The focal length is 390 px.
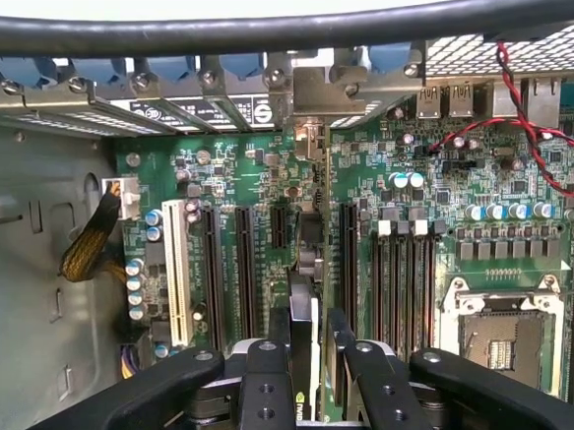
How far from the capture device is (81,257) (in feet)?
0.54

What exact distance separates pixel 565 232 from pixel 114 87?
0.26 meters

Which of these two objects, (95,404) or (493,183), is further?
(493,183)

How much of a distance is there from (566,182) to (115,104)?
247 mm

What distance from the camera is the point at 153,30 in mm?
75

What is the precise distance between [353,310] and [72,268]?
6.05 inches

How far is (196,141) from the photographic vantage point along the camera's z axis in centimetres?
22.7

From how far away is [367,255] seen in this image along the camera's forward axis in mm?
235

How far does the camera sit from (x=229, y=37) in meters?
0.07

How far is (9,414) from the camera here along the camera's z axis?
0.14m

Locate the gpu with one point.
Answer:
[302, 291]

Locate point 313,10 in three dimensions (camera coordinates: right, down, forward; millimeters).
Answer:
(5, -40, 75)

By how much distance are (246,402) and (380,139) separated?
182 millimetres

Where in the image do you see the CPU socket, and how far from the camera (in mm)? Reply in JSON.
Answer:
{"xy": [505, 337], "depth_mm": 240}

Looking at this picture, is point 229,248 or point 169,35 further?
point 229,248

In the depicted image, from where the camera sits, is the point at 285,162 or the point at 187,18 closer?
the point at 187,18

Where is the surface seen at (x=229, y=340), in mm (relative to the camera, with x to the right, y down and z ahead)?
(-35, 78, 237)

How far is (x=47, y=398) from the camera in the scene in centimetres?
16.7

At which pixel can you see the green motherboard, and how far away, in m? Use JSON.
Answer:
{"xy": [248, 174], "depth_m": 0.230}

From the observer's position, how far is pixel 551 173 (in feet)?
0.76
